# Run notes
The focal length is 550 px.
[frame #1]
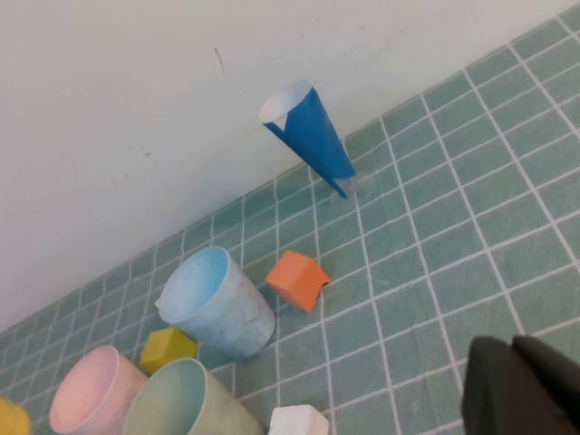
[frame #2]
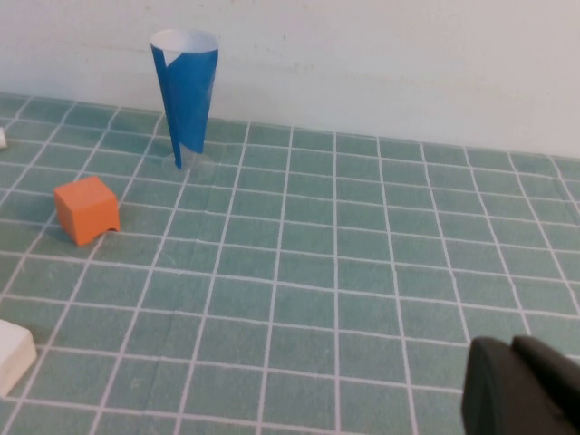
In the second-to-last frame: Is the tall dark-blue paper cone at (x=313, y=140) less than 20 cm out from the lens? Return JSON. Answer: {"estimate": false}
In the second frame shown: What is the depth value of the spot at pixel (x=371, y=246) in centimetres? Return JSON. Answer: {"estimate_cm": 50.0}
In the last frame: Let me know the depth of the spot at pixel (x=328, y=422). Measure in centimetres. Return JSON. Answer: {"estimate_cm": 36.7}
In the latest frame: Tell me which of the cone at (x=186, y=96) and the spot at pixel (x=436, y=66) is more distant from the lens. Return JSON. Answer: {"estimate": "spot at pixel (x=436, y=66)"}
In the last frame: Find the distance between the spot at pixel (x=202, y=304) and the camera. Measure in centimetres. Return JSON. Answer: {"estimate_cm": 42.6}
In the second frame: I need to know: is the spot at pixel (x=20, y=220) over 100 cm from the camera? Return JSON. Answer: {"estimate": false}
